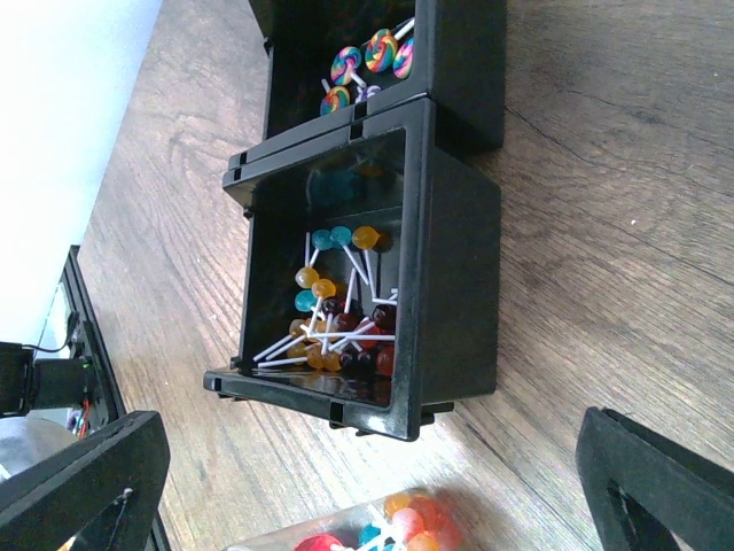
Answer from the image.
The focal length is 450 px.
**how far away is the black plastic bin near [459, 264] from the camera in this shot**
18.3 cm

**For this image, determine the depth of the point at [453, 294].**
17.8 cm

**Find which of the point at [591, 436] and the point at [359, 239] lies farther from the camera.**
the point at [359, 239]

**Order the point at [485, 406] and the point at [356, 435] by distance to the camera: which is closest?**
the point at [485, 406]

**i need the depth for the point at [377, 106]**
17.8 cm

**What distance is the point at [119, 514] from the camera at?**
8.1 cm

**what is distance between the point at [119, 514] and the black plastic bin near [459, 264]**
14.0 cm

